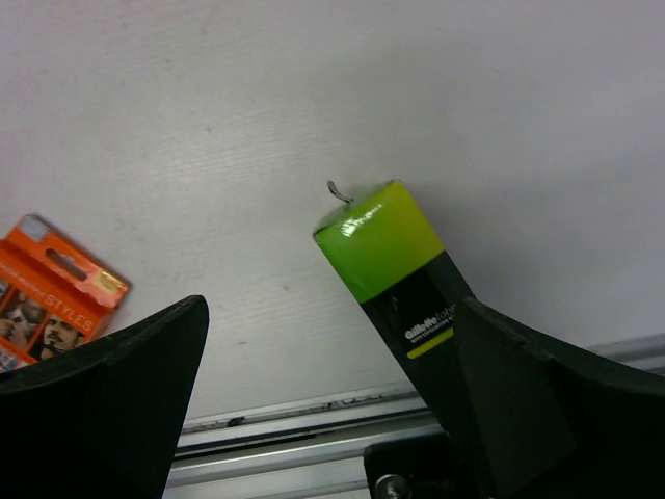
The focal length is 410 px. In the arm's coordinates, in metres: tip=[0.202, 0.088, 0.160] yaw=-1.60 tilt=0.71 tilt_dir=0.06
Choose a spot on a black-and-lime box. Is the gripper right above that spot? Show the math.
Black-and-lime box: at (377, 239)
Where the gripper would land: (333, 265)
Offset right in the image: about 0.023 m
Offset up in the image: about 0.015 m
Image right, in the arm's axes = (cos(yaw), sin(yaw)) = (cos(-1.60), sin(-1.60)) = (-0.029, -1.000)
Image up, in the arm's axes = (-sin(yaw), cos(yaw)) = (1.000, -0.029)
Move = offset right * image right + offset up * image up = 0.023 * (-0.029, -1.000) + 0.015 * (1.000, -0.029) = (0.014, -0.023) m
New position = tip + move = (0.202, 0.088) + (0.014, -0.023) = (0.216, 0.065) m
Distance to move = sqrt(0.014^2 + (-0.023)^2) = 0.027 m
Lined up (within 0.02 m)? 0.027 >= 0.02, so no
